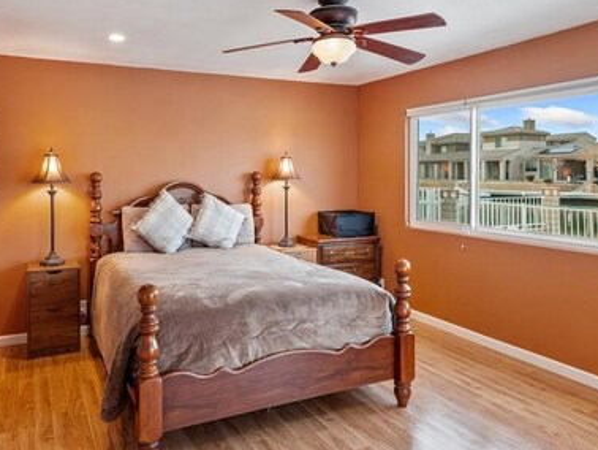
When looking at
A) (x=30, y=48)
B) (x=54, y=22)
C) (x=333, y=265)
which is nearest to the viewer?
(x=54, y=22)

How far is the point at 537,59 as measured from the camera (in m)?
3.84

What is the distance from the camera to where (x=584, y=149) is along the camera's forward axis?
3745 mm

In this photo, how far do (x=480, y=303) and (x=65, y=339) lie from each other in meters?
3.46

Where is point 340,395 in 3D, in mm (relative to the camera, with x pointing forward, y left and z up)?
(3509, -267, -1112)

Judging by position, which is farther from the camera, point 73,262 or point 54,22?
point 73,262

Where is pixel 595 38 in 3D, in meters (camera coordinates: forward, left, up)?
(3.45, -2.02, 1.29)

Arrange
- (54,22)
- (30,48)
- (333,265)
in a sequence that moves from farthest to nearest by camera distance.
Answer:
(333,265) > (30,48) > (54,22)

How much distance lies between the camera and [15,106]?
4098 millimetres

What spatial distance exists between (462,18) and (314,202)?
2.81 meters

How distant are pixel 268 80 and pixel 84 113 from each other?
6.30 feet

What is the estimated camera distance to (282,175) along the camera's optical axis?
17.1 feet

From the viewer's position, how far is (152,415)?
8.31ft

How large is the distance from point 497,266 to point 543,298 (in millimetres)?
452

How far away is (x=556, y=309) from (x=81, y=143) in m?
4.11

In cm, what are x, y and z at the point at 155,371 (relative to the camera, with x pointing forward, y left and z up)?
(256, 72, -72)

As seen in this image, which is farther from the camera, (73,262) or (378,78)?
(378,78)

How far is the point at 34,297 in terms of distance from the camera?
390 centimetres

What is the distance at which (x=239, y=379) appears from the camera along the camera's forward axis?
109 inches

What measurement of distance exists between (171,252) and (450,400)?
2391 mm

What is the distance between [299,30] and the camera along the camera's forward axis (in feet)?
11.6

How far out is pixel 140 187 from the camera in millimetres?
4681

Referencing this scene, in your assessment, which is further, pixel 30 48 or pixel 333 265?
pixel 333 265
